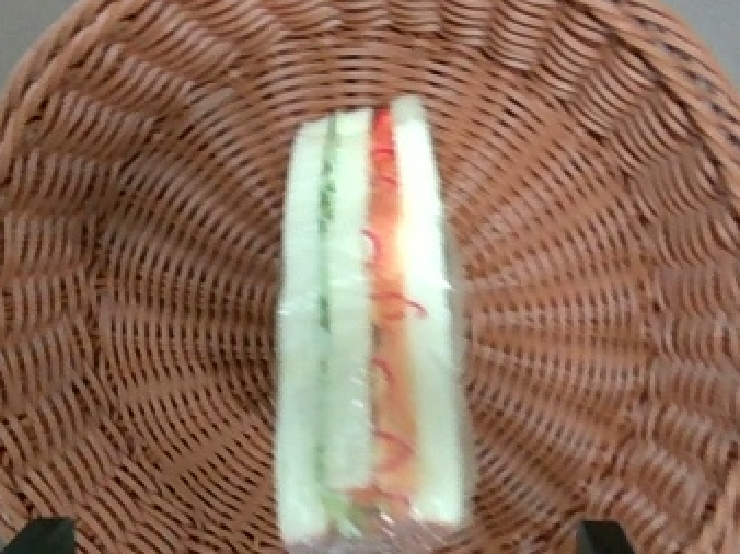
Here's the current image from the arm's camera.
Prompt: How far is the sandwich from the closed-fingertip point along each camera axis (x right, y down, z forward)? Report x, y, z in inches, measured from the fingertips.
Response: (0.2, -1.3, 3.1)

